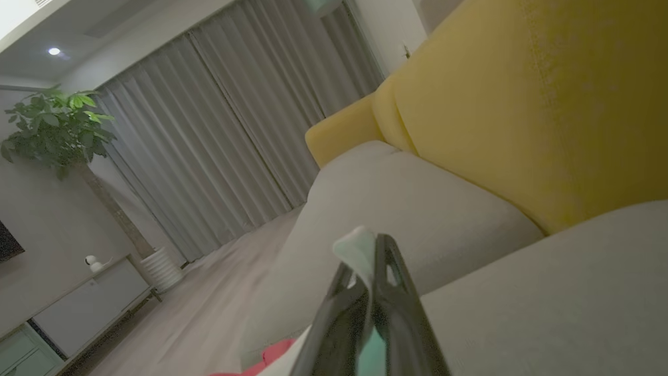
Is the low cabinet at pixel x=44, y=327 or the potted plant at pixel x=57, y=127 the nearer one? the low cabinet
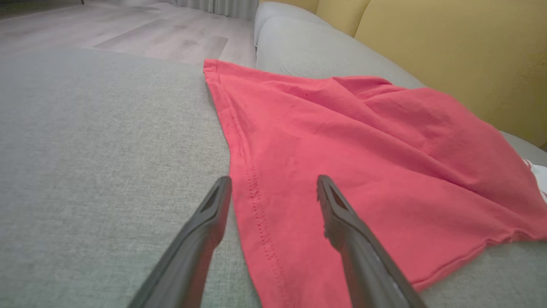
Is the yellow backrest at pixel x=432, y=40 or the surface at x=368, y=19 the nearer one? the yellow backrest at pixel x=432, y=40
